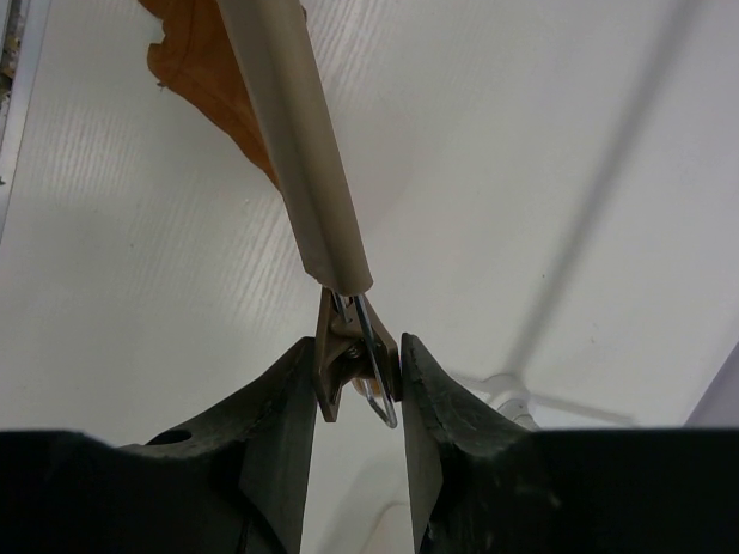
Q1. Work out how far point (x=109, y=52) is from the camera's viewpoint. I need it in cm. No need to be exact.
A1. 30 centimetres

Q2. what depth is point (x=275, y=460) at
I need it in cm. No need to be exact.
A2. 8 centimetres

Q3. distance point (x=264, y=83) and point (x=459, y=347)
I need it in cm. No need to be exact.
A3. 36 centimetres

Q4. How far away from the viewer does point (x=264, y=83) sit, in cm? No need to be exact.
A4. 11 centimetres

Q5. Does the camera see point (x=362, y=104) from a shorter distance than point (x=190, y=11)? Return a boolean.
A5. false

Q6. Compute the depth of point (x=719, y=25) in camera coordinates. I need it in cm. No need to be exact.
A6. 39 centimetres

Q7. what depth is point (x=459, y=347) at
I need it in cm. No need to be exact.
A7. 44 centimetres

